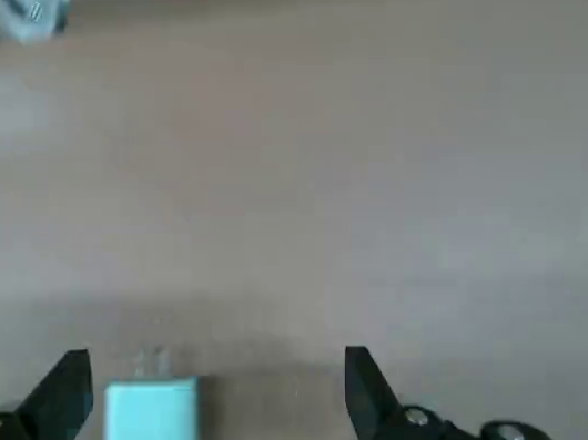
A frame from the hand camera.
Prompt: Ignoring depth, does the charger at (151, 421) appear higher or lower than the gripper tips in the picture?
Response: In the picture, the charger at (151, 421) appears lower than the gripper tips.

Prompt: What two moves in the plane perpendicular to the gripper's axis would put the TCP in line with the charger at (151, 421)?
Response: The gripper should go 3.6cm to the left and 5.6cm down.

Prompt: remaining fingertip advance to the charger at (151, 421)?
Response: 4.1cm along the approach axis.

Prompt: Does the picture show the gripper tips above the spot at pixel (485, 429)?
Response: Yes.

